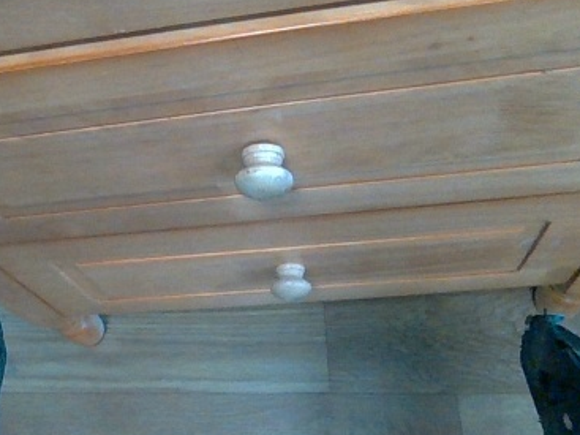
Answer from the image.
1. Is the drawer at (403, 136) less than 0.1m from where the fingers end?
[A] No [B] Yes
A
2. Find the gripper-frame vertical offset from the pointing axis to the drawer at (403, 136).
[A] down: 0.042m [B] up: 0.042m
A
